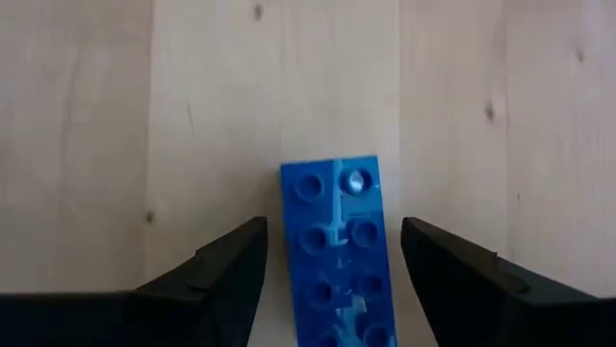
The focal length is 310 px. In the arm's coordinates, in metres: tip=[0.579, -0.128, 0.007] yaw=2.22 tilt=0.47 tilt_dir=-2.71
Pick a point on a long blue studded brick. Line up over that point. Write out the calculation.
Long blue studded brick: pixel (339, 253)
Spot straight below the gripper: (340, 227)
Offset right in the image ~ -0.003 m
Offset up in the image ~ -0.006 m
Image right, in the arm's axes = (cos(yaw), sin(yaw)) = (cos(2.22), sin(2.22)) = (-0.605, 0.797)
Image up, in the arm's axes = (-sin(yaw), cos(yaw)) = (-0.797, -0.605)
Move = offset right * image right + offset up * image up = -0.003 * (-0.605, 0.797) + (-0.006) * (-0.797, -0.605) = (0.007, 0.001) m
New position = tip + move = (0.579, -0.128) + (0.007, 0.001) = (0.586, -0.127) m
Distance to move = sqrt(0.007**2 + 0.001**2) = 0.007 m
Lined up before the move (within 0.02 m)? 0.007 < 0.02, so yes
